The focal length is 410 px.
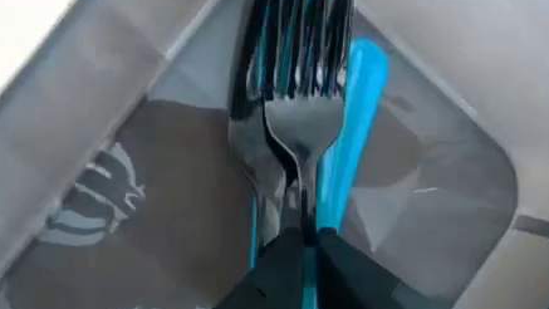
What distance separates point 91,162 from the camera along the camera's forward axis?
0.11 meters

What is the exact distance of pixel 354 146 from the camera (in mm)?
119

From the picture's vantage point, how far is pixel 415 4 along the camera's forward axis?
0.427ft

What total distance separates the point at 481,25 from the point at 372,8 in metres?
0.04

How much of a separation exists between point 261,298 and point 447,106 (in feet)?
0.32

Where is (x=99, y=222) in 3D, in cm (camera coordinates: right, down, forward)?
(-4.9, 1.9, 11.2)

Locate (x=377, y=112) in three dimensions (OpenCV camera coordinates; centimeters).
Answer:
(3.2, -1.3, 12.8)

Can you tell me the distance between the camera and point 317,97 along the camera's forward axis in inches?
4.17

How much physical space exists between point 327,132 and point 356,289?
0.05 metres

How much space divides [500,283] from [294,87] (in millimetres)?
103

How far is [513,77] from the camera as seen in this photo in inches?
5.45

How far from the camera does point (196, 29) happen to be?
0.382ft

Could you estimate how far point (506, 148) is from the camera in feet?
0.46

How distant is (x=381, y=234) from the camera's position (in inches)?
5.13

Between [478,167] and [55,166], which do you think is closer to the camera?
[55,166]

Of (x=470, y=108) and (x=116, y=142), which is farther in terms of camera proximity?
(x=470, y=108)

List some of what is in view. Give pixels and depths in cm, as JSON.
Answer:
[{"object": "blue-handled fork", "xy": [308, 97], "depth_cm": 10.6}, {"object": "grey tray", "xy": [127, 111], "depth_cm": 11.3}, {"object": "handle", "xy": [304, 225], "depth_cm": 10.5}]
